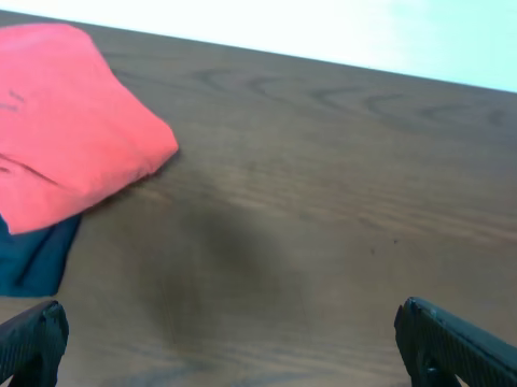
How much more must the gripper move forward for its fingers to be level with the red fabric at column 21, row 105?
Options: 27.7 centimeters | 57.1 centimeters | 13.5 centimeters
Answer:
27.7 centimeters
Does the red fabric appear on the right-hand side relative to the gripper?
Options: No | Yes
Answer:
No
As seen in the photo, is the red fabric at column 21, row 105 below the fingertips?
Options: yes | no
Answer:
no
